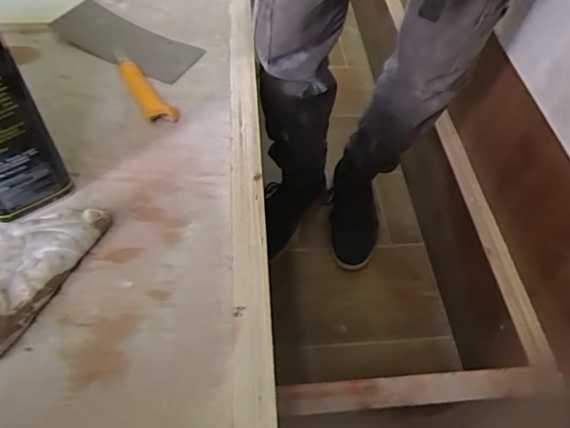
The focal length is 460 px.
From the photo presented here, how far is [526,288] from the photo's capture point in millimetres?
662

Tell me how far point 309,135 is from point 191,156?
0.26 m

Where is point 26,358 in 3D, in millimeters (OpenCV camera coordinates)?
(-240, 134, 433)

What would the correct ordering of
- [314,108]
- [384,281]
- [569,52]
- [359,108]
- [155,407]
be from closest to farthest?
1. [155,407]
2. [569,52]
3. [314,108]
4. [384,281]
5. [359,108]

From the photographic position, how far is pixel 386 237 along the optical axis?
0.96 meters

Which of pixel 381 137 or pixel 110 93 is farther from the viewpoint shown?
pixel 381 137

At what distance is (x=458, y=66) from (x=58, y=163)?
0.50 metres

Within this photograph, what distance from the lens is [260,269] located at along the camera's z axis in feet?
1.46

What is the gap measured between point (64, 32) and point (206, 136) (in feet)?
1.01

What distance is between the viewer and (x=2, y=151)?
449 millimetres

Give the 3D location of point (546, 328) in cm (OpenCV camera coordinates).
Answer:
(36.4, 15.9, 62.4)

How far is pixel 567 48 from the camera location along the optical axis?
0.55 meters

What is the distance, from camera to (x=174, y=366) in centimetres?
43.2

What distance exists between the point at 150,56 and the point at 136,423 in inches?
20.12

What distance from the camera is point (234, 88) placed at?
603 millimetres

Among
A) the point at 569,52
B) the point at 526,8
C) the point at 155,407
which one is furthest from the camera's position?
the point at 526,8

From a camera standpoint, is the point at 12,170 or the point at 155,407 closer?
the point at 155,407

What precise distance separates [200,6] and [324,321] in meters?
0.62

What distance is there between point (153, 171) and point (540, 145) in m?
0.56

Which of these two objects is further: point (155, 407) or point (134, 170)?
point (134, 170)

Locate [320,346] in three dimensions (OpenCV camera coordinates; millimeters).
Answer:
(65, 240, 826)

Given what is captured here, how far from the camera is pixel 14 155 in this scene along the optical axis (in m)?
0.46

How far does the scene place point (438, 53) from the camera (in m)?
0.56
